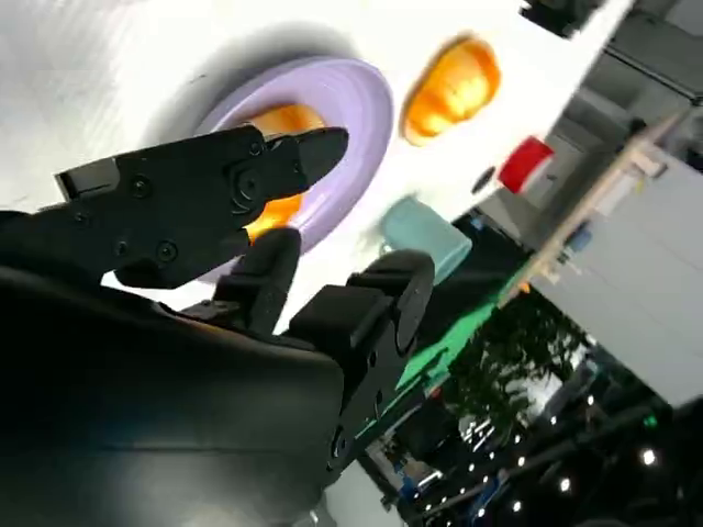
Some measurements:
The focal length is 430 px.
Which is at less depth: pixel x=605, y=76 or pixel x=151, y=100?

Pixel x=151, y=100

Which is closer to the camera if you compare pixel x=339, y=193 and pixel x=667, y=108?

Pixel x=339, y=193

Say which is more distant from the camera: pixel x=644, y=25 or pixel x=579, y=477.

Pixel x=579, y=477

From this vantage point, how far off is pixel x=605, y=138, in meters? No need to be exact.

2.0 metres

